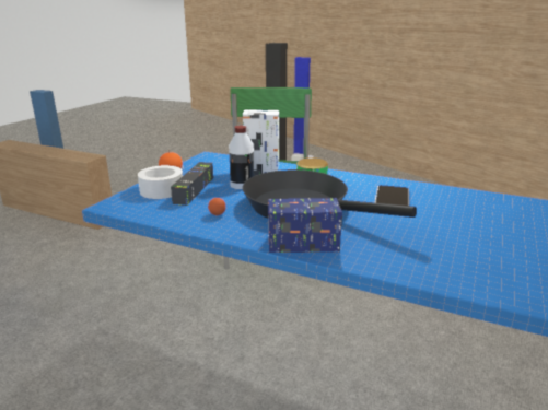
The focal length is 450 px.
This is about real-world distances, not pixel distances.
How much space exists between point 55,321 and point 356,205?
1566mm

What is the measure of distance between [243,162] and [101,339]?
3.752 ft

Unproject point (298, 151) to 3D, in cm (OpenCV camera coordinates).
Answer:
(14.6, -32.6, 275.3)

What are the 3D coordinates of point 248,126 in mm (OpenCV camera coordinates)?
(-65, -206, 1182)

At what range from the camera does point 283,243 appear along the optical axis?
0.841 metres

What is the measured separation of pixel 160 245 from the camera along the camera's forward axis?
8.362ft

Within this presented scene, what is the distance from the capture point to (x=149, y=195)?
108.9 centimetres

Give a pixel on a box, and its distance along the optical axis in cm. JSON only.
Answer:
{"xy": [304, 225], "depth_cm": 82.7}

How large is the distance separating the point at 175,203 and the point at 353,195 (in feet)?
1.405

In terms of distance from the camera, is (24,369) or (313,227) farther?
(24,369)

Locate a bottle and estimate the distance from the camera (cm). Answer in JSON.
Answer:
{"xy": [241, 157], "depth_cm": 111.2}

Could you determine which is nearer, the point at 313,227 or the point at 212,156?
the point at 313,227

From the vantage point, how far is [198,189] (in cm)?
111.2

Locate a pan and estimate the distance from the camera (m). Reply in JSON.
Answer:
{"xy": [309, 189], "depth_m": 1.130}

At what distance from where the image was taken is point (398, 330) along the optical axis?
6.171 ft

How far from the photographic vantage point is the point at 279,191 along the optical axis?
111.9cm

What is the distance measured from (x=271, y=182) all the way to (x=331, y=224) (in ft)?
1.094

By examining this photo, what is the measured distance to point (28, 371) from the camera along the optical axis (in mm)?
1660

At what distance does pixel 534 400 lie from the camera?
5.095ft
